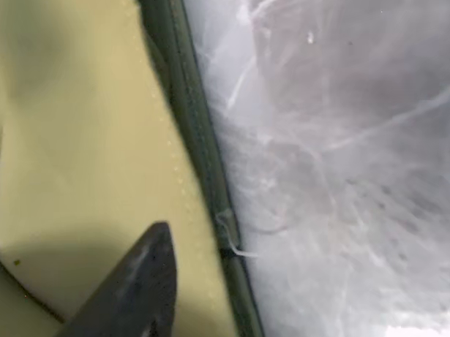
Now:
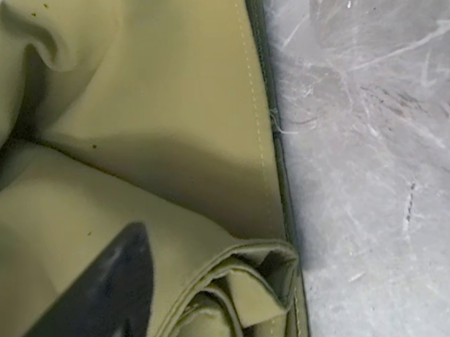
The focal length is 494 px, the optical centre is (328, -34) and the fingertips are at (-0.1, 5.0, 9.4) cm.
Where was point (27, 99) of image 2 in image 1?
out of view
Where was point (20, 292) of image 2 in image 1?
out of view
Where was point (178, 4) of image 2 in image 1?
[78, 56]
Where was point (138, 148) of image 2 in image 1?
[68, 266]
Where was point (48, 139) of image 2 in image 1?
out of view
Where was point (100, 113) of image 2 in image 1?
[17, 217]
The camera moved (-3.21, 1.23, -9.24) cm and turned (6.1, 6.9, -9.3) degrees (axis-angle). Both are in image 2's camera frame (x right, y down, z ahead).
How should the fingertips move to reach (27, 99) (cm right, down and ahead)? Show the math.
Same point in image 1: out of view, so can't triangulate
Depth by eye ≈ 26.5 cm
Right of the camera ≈ -16.2 cm
Down from the camera ≈ 6.7 cm
Offset = (right, down, depth) - fingertips = (-16.2, 6.7, 26.5) - (-0.1, 5.0, 9.4) = (-16.1, 1.7, 17.1) cm
Between the fingers? no
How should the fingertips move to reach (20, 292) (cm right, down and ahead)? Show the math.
Same point in image 1: out of view, so can't triangulate
Depth by eye ≈ 20.1 cm
Right of the camera ≈ -12.5 cm
Down from the camera ≈ 12.5 cm
Offset = (right, down, depth) - fingertips = (-12.5, 12.5, 20.1) - (-0.1, 5.0, 9.4) = (-12.4, 7.5, 10.7) cm
Between the fingers? no
